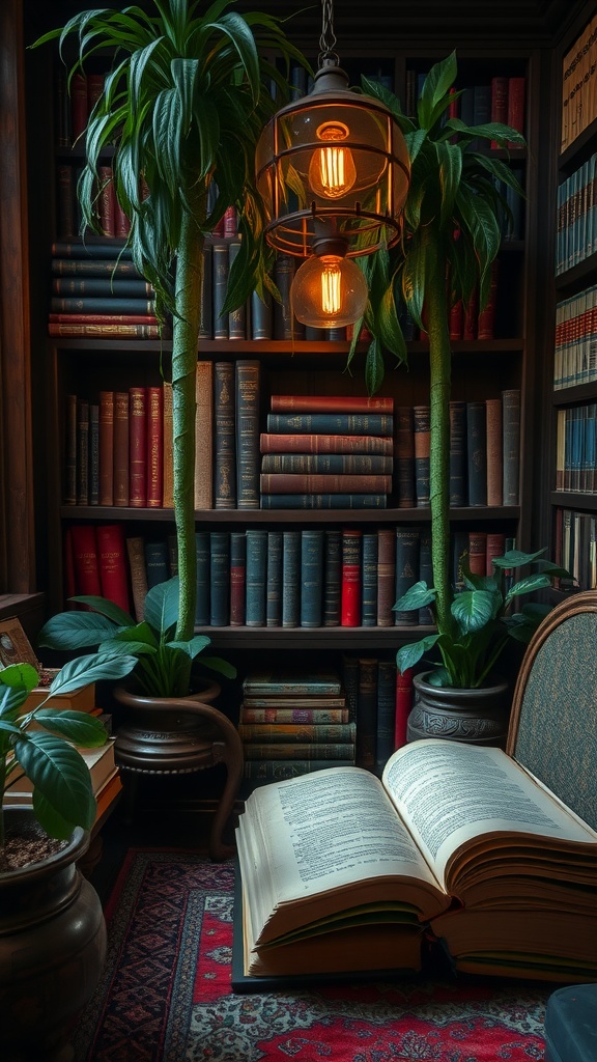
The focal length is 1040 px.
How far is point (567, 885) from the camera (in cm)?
124.4
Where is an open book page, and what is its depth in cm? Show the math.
Position in the image: (328, 849)
Opposite edges: (240, 841), (425, 863)
Size in pixels = √((425 − 240)² + (863 − 841)²) = 186 px
True size ≈ 22.9 cm
Depth = focal length × true size ÷ size in pixels = 1040 × 22.9 ÷ 186 = 128.0 cm
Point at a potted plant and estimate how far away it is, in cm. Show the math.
Position in the image: (429, 297)
Opposite edges: (434, 68), (466, 737)
Size in pixels = √((466 − 434)² + (737 − 68)²) = 670 px
True size ≈ 117.1 cm
Depth = focal length × true size ÷ size in pixels = 1040 × 117.1 ÷ 670 = 181.8 cm
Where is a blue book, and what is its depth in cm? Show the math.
Position in the image: (311, 578)
Opposite edges: (310, 625), (311, 530)
Size in pixels = √((311 − 310)² + (625 − 530)²) = 95 px
True size ≈ 18.3 cm
Depth = focal length × true size ÷ size in pixels = 1040 × 18.3 ÷ 95 = 200.3 cm
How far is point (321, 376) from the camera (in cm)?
216.5
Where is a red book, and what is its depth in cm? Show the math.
Position in the image: (331, 403)
Opposite edges: (271, 403), (393, 404)
Size in pixels = √((393 − 271)² + (404 − 403)²) = 122 px
True size ≈ 23.4 cm
Depth = focal length × true size ÷ size in pixels = 1040 × 23.4 ÷ 122 = 199.5 cm
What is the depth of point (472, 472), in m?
2.027
